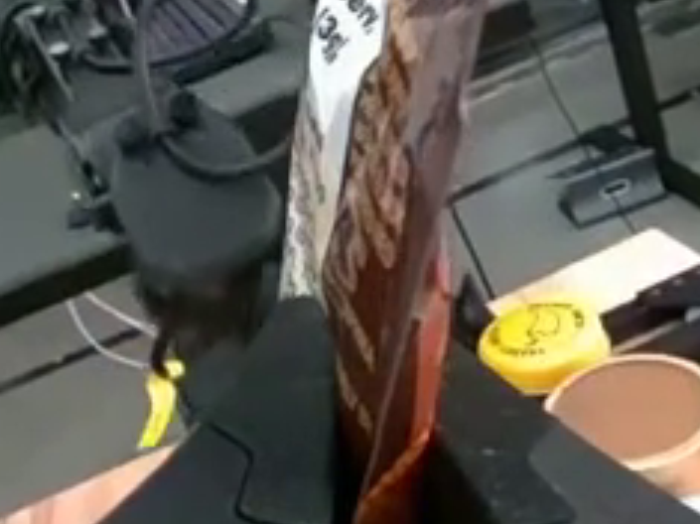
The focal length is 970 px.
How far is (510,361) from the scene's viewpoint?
0.386 m

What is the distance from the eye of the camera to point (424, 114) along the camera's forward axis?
0.074m

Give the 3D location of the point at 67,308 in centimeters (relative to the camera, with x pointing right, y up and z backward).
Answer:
(-93.0, -15.0, -310.1)

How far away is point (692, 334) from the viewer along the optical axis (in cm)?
74.8

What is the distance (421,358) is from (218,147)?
1.001 ft

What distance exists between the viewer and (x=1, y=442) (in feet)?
8.336

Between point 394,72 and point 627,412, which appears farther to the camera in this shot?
point 627,412

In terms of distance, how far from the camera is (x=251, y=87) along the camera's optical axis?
100.3 centimetres

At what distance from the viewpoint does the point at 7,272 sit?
99.7cm

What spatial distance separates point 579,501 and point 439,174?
0.083ft

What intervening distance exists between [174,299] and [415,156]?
1.010 ft

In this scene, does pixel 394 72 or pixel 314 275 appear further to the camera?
pixel 314 275

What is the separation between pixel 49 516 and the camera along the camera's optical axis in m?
0.839

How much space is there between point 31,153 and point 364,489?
1.417m

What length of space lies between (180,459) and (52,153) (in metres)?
1.368

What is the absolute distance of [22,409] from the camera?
2662mm

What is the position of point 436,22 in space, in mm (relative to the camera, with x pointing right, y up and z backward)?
(6, 18, -74)

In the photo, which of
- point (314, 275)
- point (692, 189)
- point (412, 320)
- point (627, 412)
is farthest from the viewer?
point (692, 189)

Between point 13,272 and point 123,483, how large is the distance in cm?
27.9

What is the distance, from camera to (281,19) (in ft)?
3.865

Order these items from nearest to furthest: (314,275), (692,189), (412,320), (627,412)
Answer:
1. (412,320)
2. (314,275)
3. (627,412)
4. (692,189)

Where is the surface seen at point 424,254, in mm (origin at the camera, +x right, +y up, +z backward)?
(5, 1, -75)
